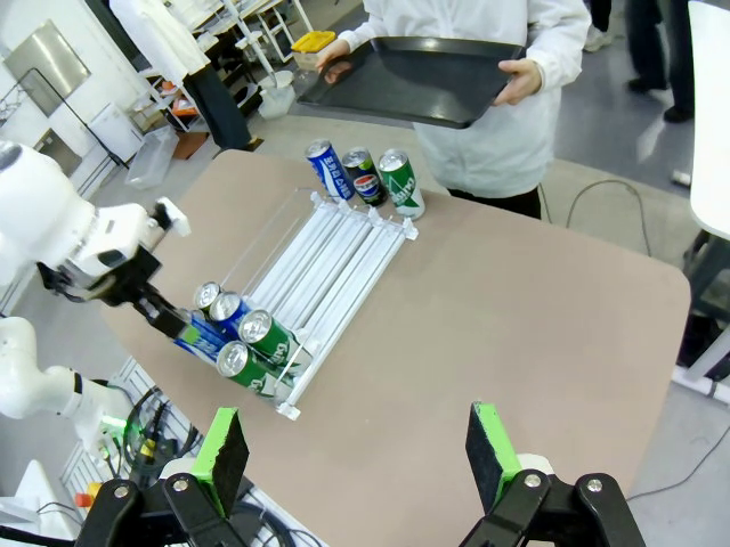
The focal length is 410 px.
Which is closer to the camera if you compare point (313, 290) and point (703, 397)?
Answer:
Point (313, 290).
distance camera point (333, 437)
(Unit: centimeters)
Answer:
57.8 centimetres.
Check if point (186, 37) is closer to camera than point (692, 296). (yes/no)
Answer:
No.
Give me the range from the camera to point (308, 328). (Unit: centimeters)
Answer:
68.5 centimetres.
